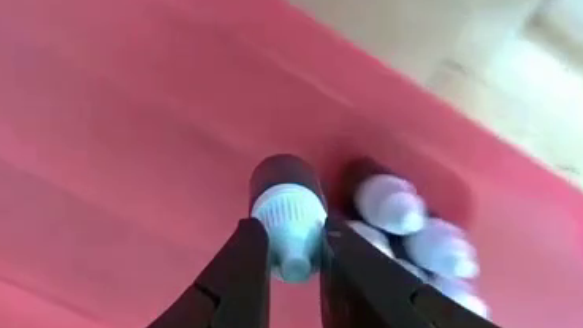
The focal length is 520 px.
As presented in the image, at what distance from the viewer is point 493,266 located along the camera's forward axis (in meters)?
0.226

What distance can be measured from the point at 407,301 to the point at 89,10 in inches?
5.92

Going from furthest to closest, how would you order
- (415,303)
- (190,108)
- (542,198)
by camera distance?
(542,198) > (190,108) > (415,303)

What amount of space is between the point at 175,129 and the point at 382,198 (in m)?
0.078

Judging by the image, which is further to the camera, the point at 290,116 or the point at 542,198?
the point at 542,198

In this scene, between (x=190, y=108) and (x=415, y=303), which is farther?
(x=190, y=108)

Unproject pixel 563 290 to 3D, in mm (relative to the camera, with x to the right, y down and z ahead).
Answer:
(118, 55, 236)

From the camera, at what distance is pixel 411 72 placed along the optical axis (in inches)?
7.89

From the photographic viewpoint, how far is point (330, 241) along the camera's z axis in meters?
0.094

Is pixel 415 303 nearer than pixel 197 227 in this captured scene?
Yes

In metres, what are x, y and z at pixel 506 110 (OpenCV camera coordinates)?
(0.085, -0.022, 0.212)

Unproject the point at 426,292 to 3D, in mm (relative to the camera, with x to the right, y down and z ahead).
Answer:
(19, 18, 74)

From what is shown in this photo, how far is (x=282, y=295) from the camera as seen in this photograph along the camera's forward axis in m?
0.210

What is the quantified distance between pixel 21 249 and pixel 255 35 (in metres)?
0.119

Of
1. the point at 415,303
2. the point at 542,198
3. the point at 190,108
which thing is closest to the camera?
the point at 415,303

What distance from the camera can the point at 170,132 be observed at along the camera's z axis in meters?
0.187

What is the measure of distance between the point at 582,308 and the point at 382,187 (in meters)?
0.134

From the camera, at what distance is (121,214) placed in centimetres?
19.0

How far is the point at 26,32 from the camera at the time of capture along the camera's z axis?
16.9cm

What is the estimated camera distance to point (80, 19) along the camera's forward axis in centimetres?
17.2

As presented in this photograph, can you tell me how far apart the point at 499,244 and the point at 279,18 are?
0.132 meters

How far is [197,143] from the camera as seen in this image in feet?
0.623

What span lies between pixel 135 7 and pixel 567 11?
0.542 ft
